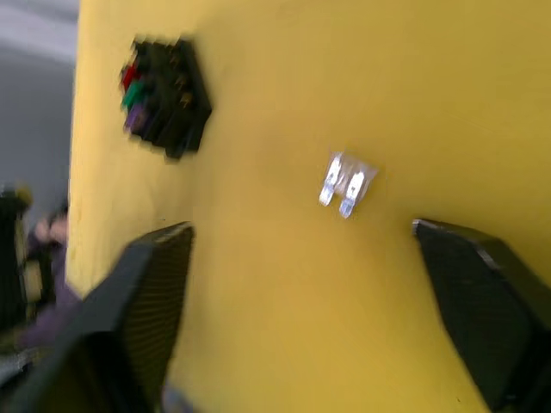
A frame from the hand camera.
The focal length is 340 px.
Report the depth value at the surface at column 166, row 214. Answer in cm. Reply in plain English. 22.6 cm, roughly.
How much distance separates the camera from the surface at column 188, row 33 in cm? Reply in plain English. 21.9 cm or so.
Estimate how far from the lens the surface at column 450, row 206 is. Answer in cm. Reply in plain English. The surface at column 450, row 206 sits about 9.4 cm away.
